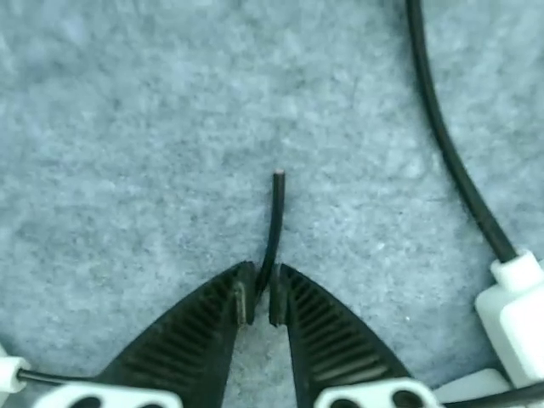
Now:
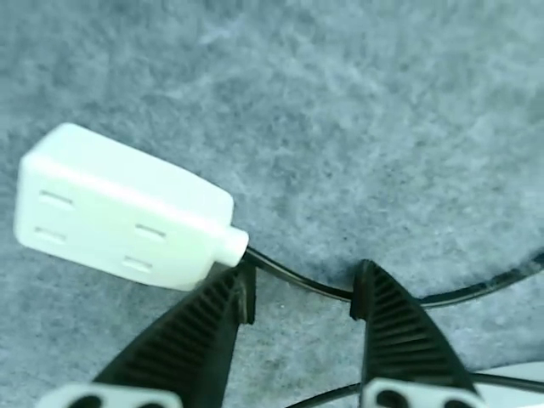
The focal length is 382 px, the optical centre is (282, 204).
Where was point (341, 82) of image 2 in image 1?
[110, 194]
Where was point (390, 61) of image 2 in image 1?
[137, 166]
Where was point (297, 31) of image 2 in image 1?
[57, 171]
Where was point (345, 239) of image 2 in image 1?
hidden
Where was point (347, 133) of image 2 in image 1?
[139, 230]
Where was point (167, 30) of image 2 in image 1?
out of view
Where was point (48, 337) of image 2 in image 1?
out of view
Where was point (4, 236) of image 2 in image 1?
out of view
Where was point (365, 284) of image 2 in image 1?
on the gripper
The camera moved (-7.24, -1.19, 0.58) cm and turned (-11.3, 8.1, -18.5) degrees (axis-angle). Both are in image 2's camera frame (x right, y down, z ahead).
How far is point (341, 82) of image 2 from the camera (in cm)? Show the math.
In image 1: (110, 194)
Lens distortion: small
Without the rotation = (110, 194) rotated by (11.3, -8.1, 18.5) degrees = (59, 44)
Disparity in x = 59 − 341 = -282 px
Pixels from centre = 59 − 282 = -223 px
Depth = (focal length × move right − pixels from centre × move ahead) ÷ disparity = (382 × (-7.24) − (-223) × 0.58) ÷ (-282) = (-2765.68 − (-129.34)) ÷ (-282) = -2636.34 ÷ (-282) = 9.3 cm
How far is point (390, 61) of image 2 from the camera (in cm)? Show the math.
In image 1: (137, 166)
Lens distortion: small
Without the rotation = (137, 166) rotated by (11.3, -8.1, 18.5) degrees = (97, 23)
Disparity in x = 97 − 390 = -293 px
Pixels from centre = 97 − 282 = -185 px
Depth = (focal length × move right − pixels from centre × move ahead) ÷ disparity = (382 × (-7.24) − (-185) × 0.58) ÷ (-293) = (-2765.68 − (-107.3)) ÷ (-293) = -2658.38 ÷ (-293) = 9.1 cm
